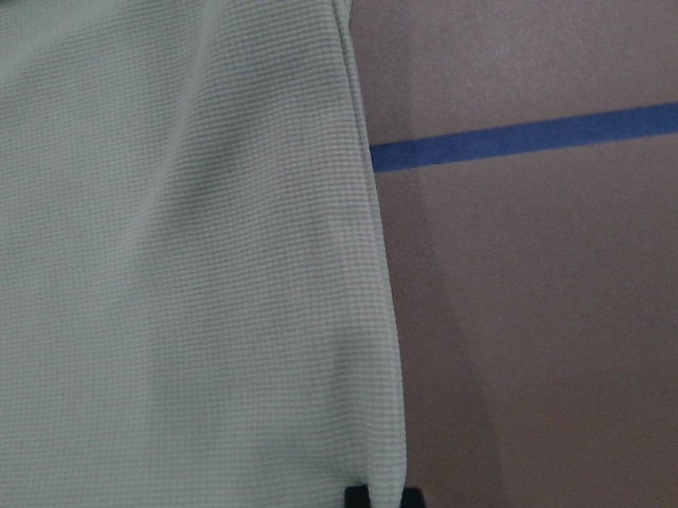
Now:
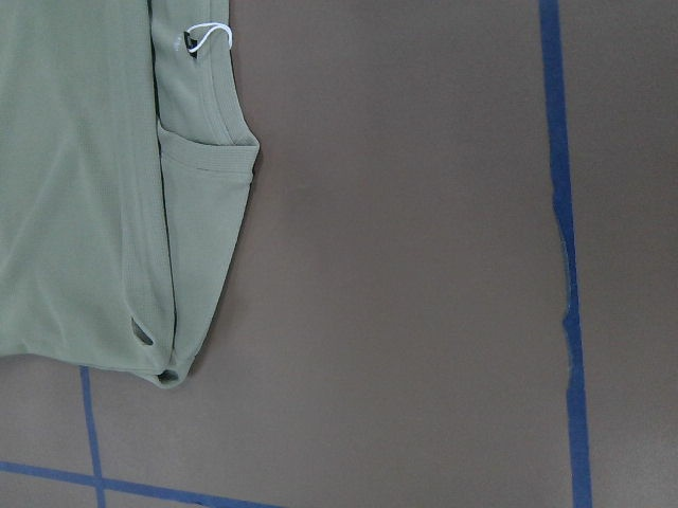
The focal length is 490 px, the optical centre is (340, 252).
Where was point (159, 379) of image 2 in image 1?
out of view
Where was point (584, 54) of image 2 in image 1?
out of view
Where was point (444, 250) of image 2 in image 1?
out of view
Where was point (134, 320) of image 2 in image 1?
out of view
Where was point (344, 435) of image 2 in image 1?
out of view
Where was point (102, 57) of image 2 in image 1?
out of view
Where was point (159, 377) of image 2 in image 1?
out of view
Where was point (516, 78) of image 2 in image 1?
out of view
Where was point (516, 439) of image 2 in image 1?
out of view
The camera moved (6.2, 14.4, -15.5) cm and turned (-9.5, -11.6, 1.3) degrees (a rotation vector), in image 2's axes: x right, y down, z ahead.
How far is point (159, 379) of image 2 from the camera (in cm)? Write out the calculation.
Same point in image 1: out of view, so can't triangulate
Depth: about 39.1 cm
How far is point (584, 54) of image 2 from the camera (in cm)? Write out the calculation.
Same point in image 1: out of view, so can't triangulate
Depth: about 26.3 cm
